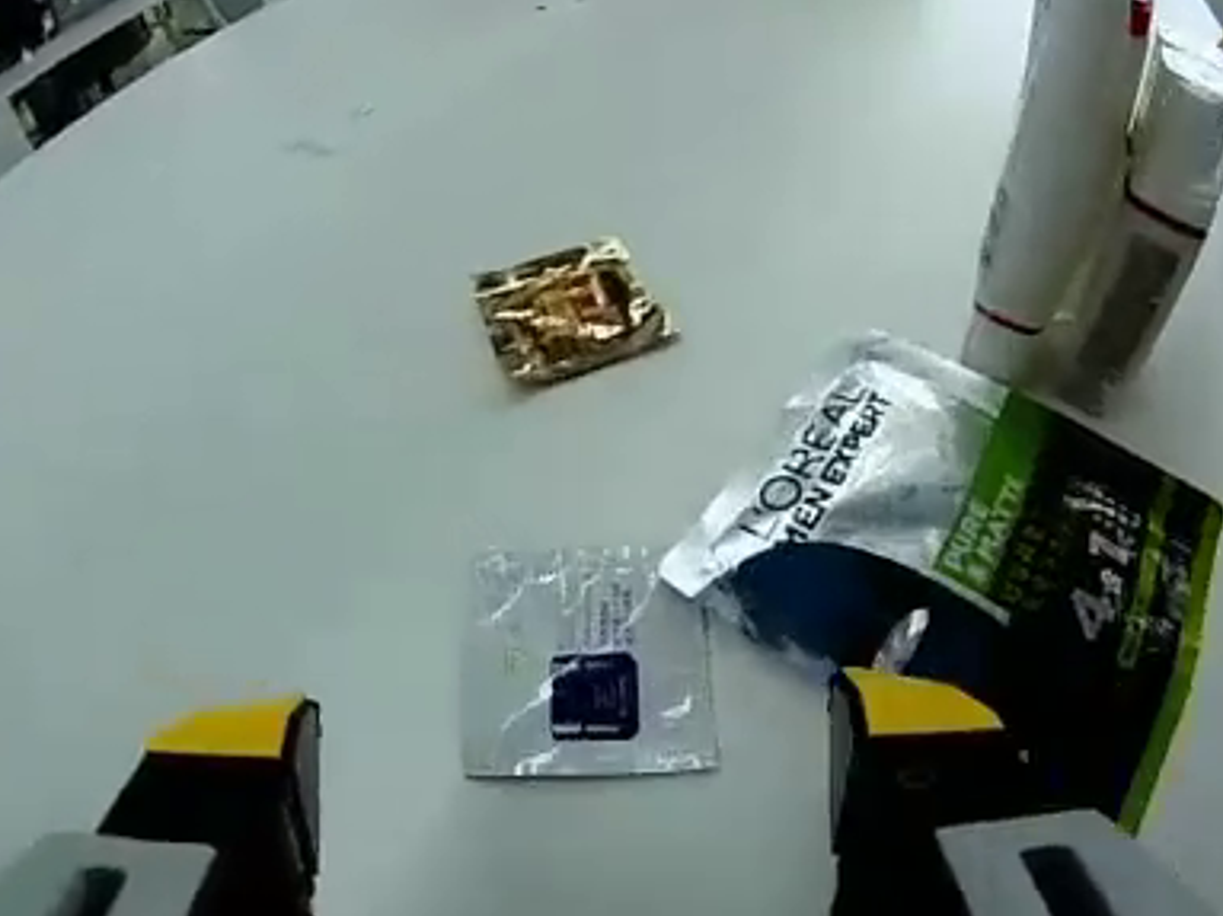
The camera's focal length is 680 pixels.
**Question:** How wide is the gold foil sachet located at <569, 307> where the fingers would close on it? (in centimetres) Roughly is fine. Digits only.
**Answer:** 6

**Question:** the gold foil sachet located at <569, 307> vs the dark green sheet-mask pack located at <969, 550>, which is further away
**Answer:** gold foil sachet

